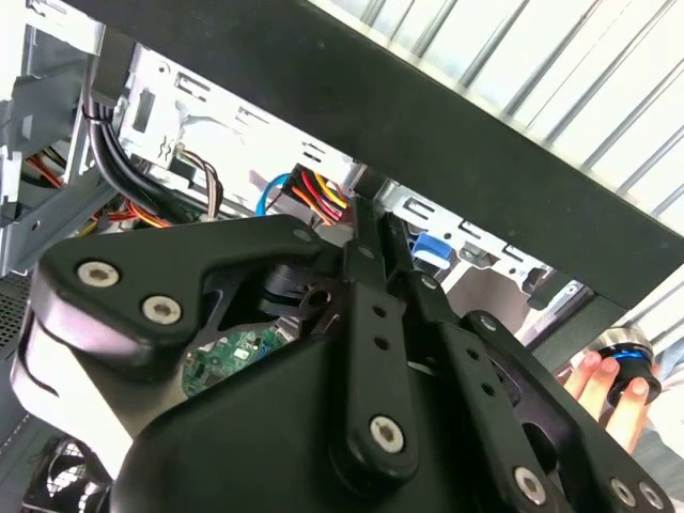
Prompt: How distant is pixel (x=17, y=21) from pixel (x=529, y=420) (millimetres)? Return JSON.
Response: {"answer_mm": 195}

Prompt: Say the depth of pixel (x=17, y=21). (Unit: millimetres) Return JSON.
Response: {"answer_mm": 137}

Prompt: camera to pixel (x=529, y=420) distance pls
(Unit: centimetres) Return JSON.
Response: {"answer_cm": 10.4}

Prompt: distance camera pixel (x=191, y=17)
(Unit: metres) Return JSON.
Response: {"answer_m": 0.127}

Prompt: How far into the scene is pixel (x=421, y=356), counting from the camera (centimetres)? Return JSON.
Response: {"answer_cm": 10.5}

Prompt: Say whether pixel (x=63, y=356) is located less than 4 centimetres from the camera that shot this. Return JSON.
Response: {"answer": false}

